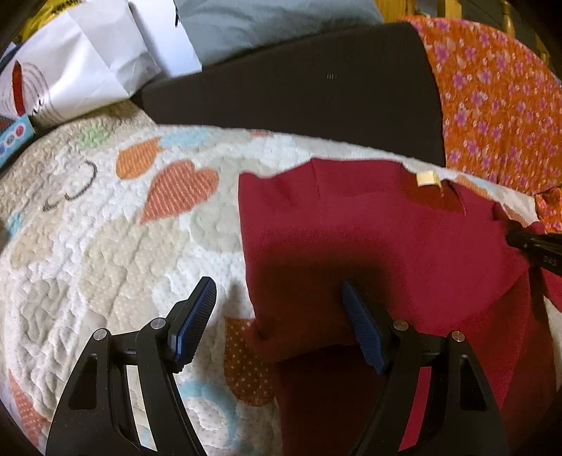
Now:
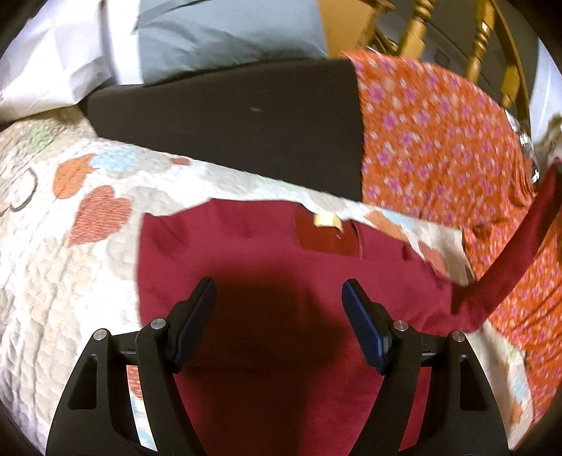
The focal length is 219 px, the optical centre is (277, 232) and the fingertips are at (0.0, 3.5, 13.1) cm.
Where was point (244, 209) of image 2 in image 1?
[347, 169]
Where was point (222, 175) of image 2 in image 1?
[311, 142]
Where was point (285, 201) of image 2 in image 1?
[386, 160]
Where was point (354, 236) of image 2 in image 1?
[454, 194]
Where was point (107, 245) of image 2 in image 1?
[193, 217]
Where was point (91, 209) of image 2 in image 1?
[168, 184]
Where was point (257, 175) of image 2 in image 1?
[345, 142]
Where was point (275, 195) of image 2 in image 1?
[374, 156]
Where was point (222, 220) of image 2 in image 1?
[327, 180]
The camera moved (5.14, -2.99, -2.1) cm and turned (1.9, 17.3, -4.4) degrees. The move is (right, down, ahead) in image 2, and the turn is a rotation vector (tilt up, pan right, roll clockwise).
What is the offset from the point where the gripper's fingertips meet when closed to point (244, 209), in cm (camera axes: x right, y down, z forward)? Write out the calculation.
Match in image 1: (347, 169)
Lens distortion: too large to triangulate
Depth by eye ~ 24.8 cm
Right of the camera = (x - centre x) * depth / focal length = (244 - 277) * 24.8 / 219 = -3.7 cm
Down from the camera = (y - centre y) * depth / focal length = (209 - 232) * 24.8 / 219 = -2.6 cm
From the fingertips = (right, down, depth) - fingertips = (-3.7, -2.6, 24.8) - (0.0, 3.5, 13.1) = (-3.7, -6.1, 11.7) cm
If I closed now, would that point be between the fingertips? no
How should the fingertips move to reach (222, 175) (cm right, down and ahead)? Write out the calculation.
Match in image 1: (311, 142)
Lens distortion: too large to triangulate
Depth by eye ~ 31.9 cm
Right of the camera ~ -8.3 cm
Down from the camera ~ -8.6 cm
From the fingertips = (right, down, depth) - fingertips = (-8.3, -8.6, 31.9) - (0.0, 3.5, 13.1) = (-8.3, -12.1, 18.8) cm
If I closed now, would that point be between the fingertips? no
